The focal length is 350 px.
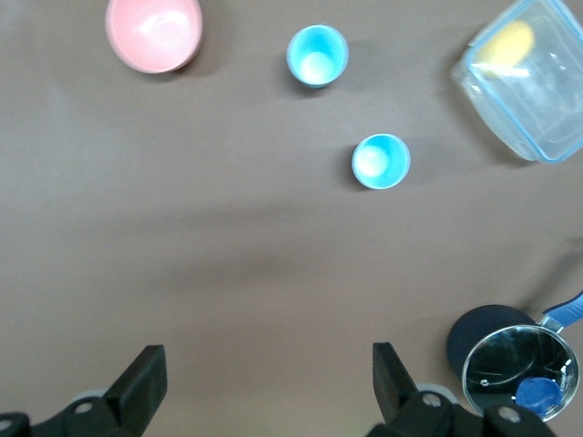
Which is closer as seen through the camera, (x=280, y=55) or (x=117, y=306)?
(x=280, y=55)

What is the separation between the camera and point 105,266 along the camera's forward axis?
641mm

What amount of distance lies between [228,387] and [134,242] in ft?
1.06

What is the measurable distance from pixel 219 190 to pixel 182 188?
6.4cm

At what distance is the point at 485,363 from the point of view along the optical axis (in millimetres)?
576

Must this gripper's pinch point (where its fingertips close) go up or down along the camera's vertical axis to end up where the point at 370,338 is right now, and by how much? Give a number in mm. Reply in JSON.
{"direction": "down", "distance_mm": 152}

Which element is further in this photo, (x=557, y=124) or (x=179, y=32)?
(x=179, y=32)

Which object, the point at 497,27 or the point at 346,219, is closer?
the point at 497,27

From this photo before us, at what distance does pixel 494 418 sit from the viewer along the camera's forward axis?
9.4 centimetres

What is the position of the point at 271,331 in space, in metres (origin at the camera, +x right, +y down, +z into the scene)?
(-0.040, 0.203, 0.639)

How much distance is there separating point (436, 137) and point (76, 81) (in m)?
0.60

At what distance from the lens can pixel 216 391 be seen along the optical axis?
0.67 metres

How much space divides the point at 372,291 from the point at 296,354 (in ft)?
0.59

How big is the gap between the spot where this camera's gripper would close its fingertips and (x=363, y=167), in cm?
45.1

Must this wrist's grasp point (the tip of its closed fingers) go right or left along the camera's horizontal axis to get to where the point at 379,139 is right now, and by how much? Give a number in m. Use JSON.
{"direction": "right", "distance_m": 0.142}

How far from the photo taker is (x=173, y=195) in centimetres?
60.9

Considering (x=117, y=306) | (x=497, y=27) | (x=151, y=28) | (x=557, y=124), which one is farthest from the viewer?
(x=117, y=306)

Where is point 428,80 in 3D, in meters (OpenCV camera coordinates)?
(0.212, -0.219, 0.550)

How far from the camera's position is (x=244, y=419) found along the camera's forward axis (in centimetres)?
67.4

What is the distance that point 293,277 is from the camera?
61.9cm

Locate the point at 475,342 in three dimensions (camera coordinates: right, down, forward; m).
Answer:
(0.281, 0.191, 0.542)

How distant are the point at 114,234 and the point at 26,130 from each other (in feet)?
0.76

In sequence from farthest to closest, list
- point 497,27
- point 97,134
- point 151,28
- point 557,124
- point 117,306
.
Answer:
point 117,306, point 97,134, point 151,28, point 557,124, point 497,27

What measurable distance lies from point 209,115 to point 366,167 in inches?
10.74

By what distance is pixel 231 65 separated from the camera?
56.6cm

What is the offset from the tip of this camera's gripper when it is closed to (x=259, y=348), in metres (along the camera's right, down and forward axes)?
(-0.053, 0.176, 0.483)

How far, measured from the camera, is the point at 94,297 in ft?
2.14
